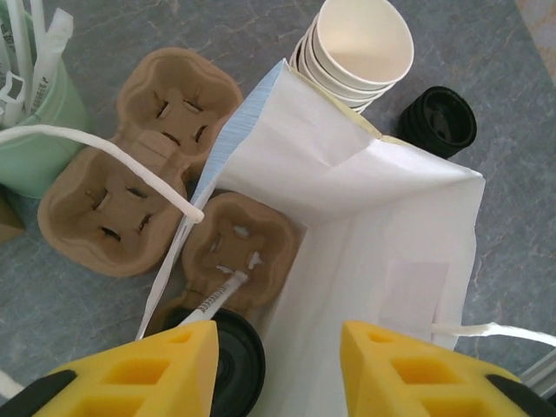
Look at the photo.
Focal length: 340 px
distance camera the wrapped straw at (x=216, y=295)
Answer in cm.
The distance from the camera to the wrapped straw at (x=216, y=295) is 32.0 cm.
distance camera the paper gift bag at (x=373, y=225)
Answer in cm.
The distance from the camera to the paper gift bag at (x=373, y=225) is 23.1 cm.
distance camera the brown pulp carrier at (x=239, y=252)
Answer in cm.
The distance from the camera to the brown pulp carrier at (x=239, y=252) is 38.3 cm.
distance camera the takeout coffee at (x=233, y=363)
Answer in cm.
The distance from the camera to the takeout coffee at (x=233, y=363) is 24.5 cm.
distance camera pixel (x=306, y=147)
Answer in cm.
The distance from the camera to pixel (x=306, y=147) is 18.4 cm.
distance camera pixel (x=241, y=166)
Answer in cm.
The distance from the camera to pixel (x=241, y=166) is 25.7 cm.
